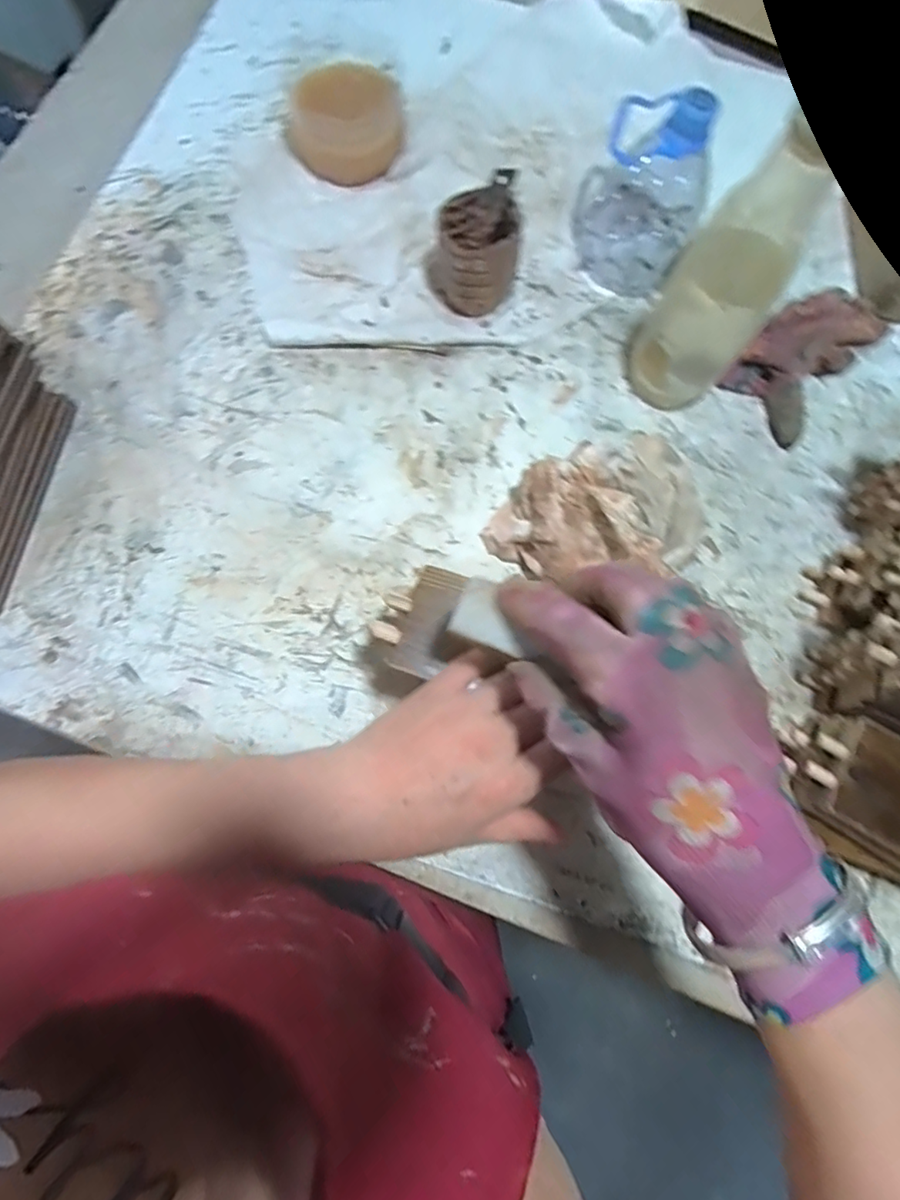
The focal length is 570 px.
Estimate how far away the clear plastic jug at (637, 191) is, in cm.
46.3
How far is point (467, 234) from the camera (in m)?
0.44
